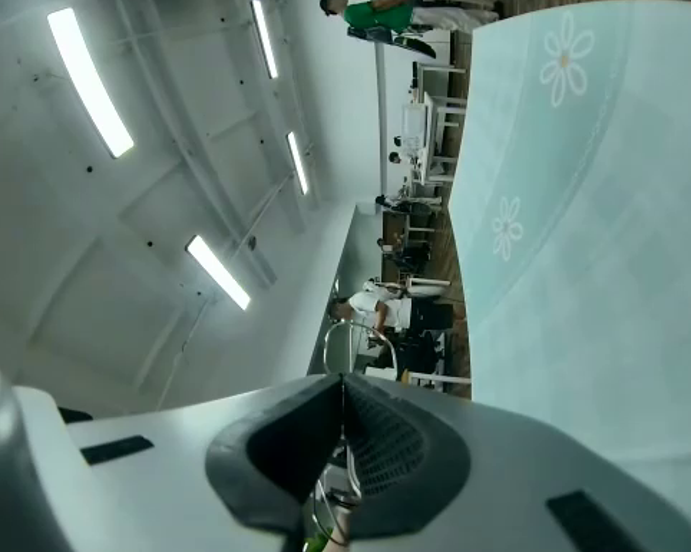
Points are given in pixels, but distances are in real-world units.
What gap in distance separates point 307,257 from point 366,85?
3548 millimetres

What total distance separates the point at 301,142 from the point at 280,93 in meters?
1.074

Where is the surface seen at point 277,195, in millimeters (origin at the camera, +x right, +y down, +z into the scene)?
(-1385, -1633, 4136)

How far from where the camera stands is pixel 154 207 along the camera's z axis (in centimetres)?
197.3

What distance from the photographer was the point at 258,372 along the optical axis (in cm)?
310.2

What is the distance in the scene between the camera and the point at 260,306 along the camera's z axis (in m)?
3.835

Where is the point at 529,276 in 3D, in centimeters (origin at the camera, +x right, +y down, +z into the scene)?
(34.5, 0.2, 33.6)

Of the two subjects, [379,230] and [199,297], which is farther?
[379,230]

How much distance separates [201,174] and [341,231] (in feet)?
9.933

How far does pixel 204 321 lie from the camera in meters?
2.877

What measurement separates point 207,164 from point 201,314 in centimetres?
193.2

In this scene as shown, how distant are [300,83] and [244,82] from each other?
1198 mm

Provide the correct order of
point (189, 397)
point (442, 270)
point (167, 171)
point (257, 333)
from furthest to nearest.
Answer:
point (442, 270) > point (257, 333) > point (189, 397) > point (167, 171)

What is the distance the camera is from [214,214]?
2.900m

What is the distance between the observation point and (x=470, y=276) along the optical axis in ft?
2.166

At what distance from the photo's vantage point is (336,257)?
436.5cm

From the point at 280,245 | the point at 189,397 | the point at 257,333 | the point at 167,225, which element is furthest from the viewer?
the point at 280,245

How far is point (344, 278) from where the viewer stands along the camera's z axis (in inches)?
251.88

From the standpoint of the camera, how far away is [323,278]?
4.085 metres

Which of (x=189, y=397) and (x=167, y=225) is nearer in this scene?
(x=167, y=225)

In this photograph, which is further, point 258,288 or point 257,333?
point 258,288

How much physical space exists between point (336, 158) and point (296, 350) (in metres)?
4.073

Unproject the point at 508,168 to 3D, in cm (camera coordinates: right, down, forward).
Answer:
(38.6, -25.2, 41.0)
